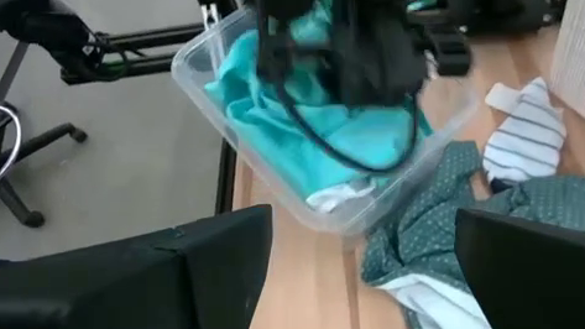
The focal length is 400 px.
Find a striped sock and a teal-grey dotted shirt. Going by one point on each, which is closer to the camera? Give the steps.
Striped sock: at (523, 141), depth ≈ 44.9 cm
Teal-grey dotted shirt: at (573, 209), depth ≈ 37.4 cm
Compare the depths: 37.4 < 44.9
Closer to the camera: teal-grey dotted shirt
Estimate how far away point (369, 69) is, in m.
0.271
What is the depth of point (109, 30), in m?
2.031
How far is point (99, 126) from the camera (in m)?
1.713
